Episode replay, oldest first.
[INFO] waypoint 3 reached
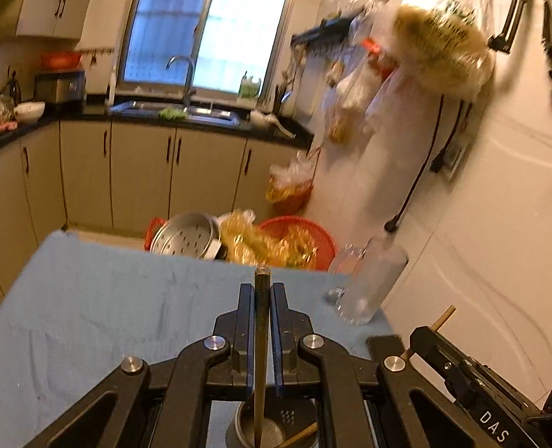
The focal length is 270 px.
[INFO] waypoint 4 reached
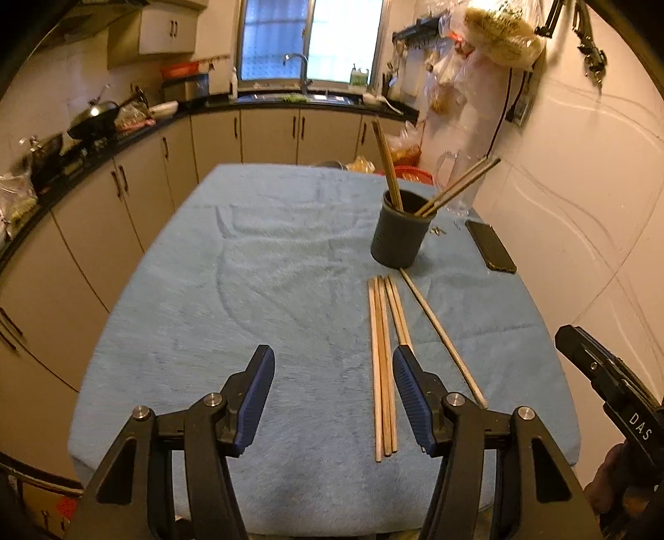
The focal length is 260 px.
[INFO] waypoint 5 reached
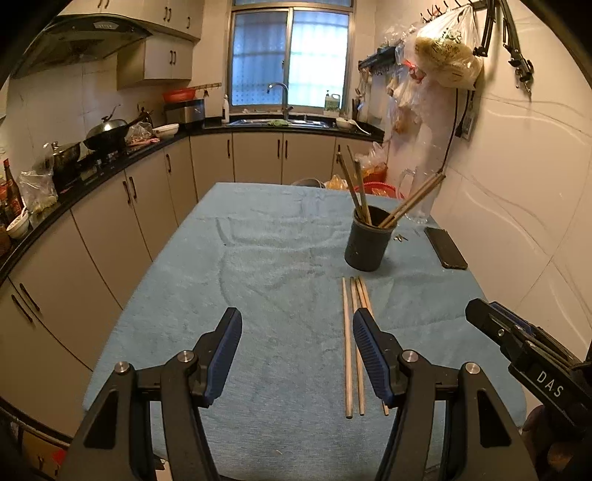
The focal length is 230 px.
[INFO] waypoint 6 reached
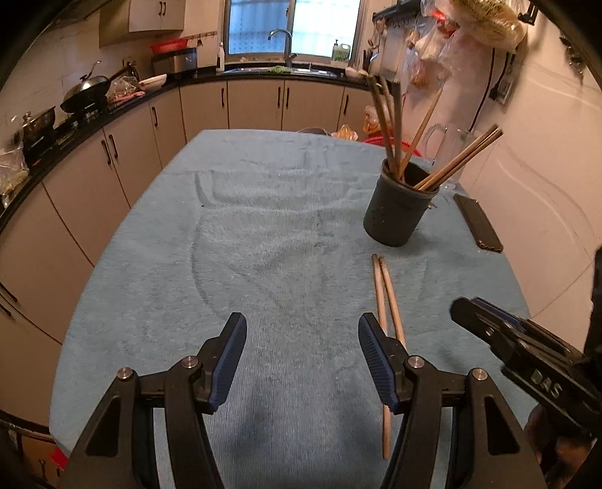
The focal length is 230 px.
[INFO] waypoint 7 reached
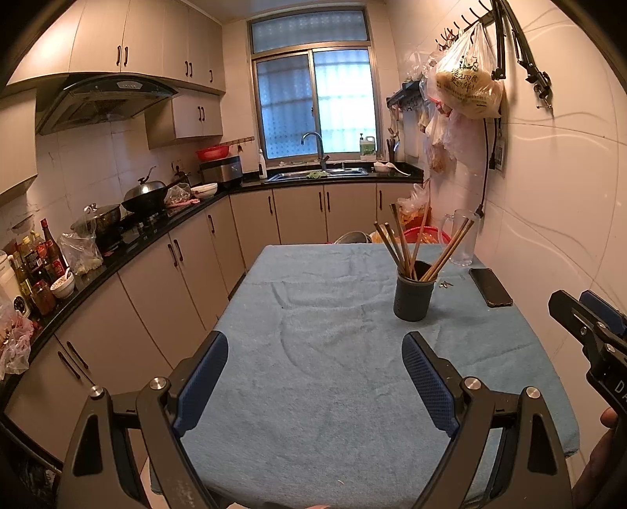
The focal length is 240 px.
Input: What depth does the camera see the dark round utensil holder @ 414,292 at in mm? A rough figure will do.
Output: 410 millimeters.
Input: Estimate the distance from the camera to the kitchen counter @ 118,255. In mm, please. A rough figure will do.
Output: 770 millimeters.
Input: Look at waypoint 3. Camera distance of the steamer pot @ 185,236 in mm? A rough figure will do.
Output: 836 millimeters.
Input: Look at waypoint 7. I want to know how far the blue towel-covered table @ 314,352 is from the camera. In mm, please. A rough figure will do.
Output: 400 millimeters.
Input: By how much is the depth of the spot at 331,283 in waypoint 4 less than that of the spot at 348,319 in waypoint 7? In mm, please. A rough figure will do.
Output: 126 millimeters.
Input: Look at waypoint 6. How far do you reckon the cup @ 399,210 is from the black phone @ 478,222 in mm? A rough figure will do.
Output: 270 millimeters.
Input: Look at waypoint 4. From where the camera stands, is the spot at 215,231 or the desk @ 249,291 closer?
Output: The desk @ 249,291.
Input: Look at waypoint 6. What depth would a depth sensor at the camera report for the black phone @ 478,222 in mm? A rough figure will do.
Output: 368 millimeters.
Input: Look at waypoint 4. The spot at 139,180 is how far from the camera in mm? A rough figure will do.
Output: 883 millimeters.
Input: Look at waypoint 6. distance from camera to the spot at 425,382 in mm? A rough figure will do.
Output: 63 millimeters.
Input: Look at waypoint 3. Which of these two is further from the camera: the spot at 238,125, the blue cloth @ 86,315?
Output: The spot at 238,125.
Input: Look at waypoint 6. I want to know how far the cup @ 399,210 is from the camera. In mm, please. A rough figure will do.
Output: 258 millimeters.
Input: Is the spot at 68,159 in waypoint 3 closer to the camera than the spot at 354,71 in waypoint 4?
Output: Yep.
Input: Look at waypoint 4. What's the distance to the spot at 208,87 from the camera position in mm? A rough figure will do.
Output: 1139 millimeters.
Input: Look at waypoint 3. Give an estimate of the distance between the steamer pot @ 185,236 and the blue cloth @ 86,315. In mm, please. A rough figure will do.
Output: 550 millimeters.
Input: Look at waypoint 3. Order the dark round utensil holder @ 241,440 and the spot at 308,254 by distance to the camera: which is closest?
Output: The dark round utensil holder @ 241,440.
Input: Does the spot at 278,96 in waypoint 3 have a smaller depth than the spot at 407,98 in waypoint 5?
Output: Nope.
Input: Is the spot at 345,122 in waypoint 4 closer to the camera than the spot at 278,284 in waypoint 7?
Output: Nope.
